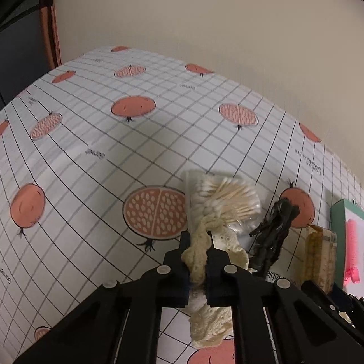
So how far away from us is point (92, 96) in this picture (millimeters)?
265mm

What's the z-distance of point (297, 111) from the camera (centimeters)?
32.0cm

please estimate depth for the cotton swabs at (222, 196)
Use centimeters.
15.3cm

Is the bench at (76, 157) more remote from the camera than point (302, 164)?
no

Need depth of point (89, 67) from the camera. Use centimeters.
33.5cm

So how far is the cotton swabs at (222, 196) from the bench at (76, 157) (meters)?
0.188m

